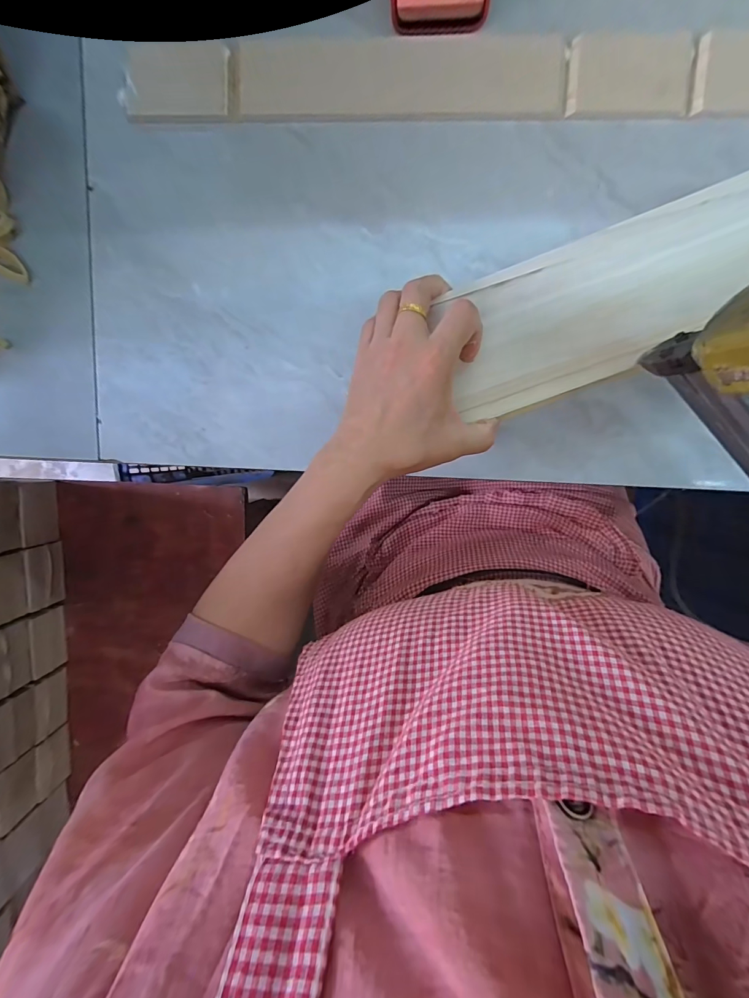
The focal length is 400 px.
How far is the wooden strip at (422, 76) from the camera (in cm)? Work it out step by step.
Edges: (237, 76), (567, 71)
Real size ≈ 27.6 cm
Size in the image = √((567 - 237)² + (76 - 71)²) = 330 px
Distance from the camera = focal length × real size / size in the image = 400 × 27.6 / 330 = 33.5 cm
